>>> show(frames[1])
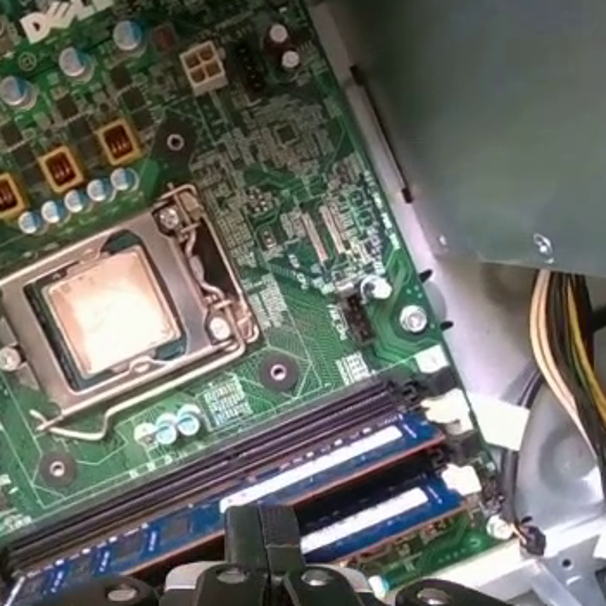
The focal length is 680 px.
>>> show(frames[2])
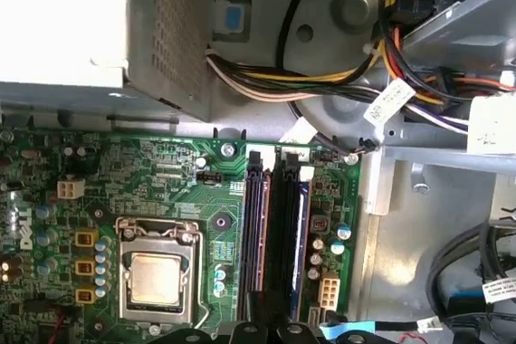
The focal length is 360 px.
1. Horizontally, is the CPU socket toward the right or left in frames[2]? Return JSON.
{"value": "left"}
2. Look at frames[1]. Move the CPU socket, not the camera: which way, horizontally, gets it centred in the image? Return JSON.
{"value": "right"}
